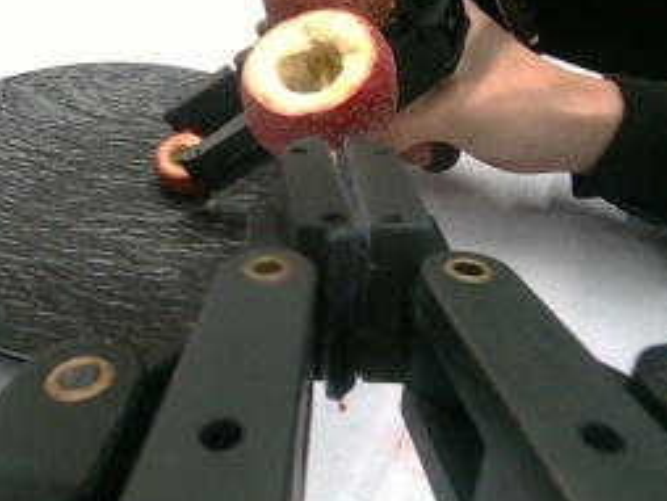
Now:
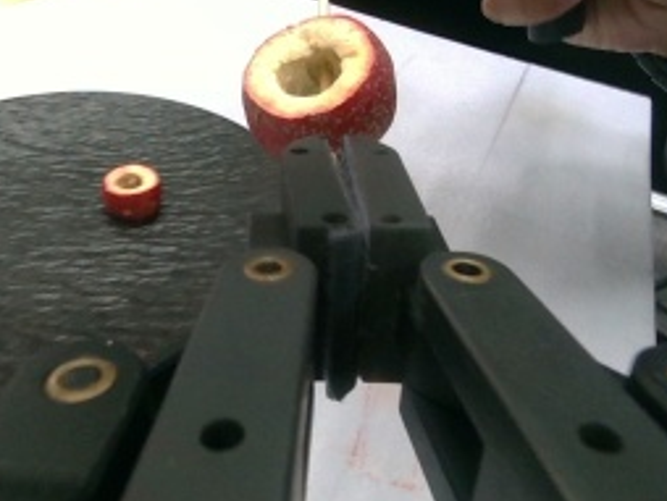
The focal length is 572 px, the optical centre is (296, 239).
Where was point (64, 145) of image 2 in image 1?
[122, 115]
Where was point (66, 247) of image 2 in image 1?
[121, 215]
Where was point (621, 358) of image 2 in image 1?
out of view
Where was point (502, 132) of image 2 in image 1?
hidden
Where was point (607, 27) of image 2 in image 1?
moved
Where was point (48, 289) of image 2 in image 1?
[102, 255]
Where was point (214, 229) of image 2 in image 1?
[266, 209]
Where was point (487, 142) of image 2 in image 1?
hidden
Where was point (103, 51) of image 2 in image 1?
[161, 26]
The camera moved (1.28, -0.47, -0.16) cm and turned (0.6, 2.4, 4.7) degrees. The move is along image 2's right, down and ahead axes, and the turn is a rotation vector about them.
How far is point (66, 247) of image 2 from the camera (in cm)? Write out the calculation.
Match in image 1: (121, 215)
Lens distortion: small
Without the rotation = (121, 215) rotated by (-0.6, -2.4, -4.7) degrees = (93, 236)
Shift in x = 93 − 66 = 27 px
Pixels from centre = 93 − 296 = -203 px
Depth = (focal length × move right − pixels from centre × move ahead) ÷ shift = (572 × 1.28 − (-203) × (-0.16)) ÷ 27 = (732.16 − 32.48) ÷ 27 = 699.68 ÷ 27 = 25.9 cm
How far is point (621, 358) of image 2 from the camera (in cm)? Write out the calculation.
Match in image 1: out of view, so can't triangulate
Depth ≈ 26.3 cm
